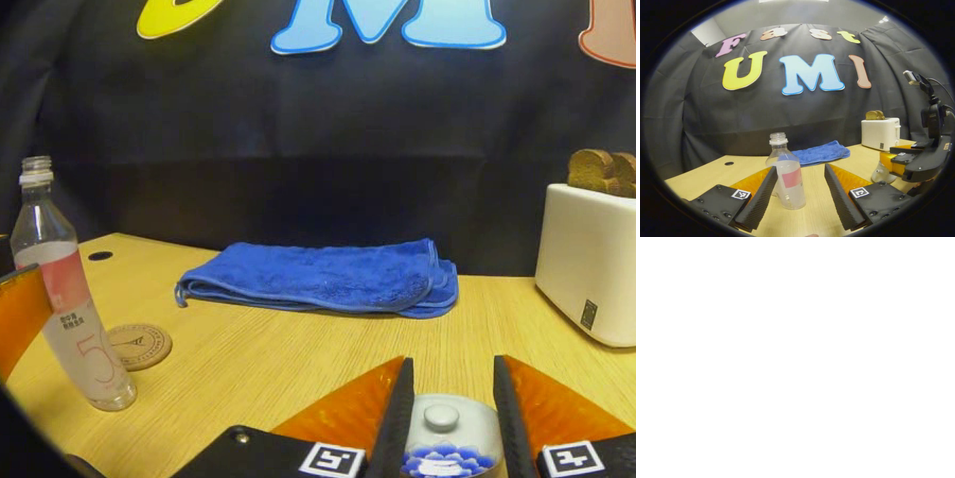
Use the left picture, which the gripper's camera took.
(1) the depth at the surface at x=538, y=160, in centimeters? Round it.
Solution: About 38 cm.
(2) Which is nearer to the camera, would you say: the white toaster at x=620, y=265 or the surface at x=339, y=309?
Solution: The white toaster at x=620, y=265 is nearer.
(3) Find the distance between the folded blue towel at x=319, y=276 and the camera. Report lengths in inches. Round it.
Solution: It's 17 in away.
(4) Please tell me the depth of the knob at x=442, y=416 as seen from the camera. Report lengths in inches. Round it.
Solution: The camera is 4 in from the knob at x=442, y=416.
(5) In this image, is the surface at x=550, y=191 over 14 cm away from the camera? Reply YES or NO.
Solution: YES
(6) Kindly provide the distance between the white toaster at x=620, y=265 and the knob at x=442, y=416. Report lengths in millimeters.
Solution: Around 232 mm, point to point.
